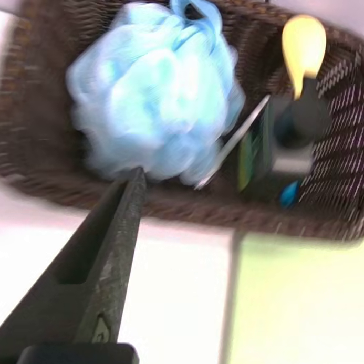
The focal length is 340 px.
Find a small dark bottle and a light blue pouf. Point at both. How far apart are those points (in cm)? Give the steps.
Small dark bottle: at (287, 152), depth ≈ 25.8 cm
Light blue pouf: at (153, 104), depth ≈ 23.4 cm
Difference in the image plane ≈ 10.1 cm
Depth difference = 25.8 − 23.4 = 2.4 cm
Straight-line distance = √(difference in the image plane² + depth difference²) = √(10.1² + 2.4²) = 10.4 cm
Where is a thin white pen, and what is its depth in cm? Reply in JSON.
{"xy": [234, 141], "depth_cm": 34.4}
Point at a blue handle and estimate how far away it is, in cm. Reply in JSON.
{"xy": [212, 19], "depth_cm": 25.8}
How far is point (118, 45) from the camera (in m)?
0.230
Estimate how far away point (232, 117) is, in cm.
29.8
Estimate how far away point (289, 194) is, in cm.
35.9
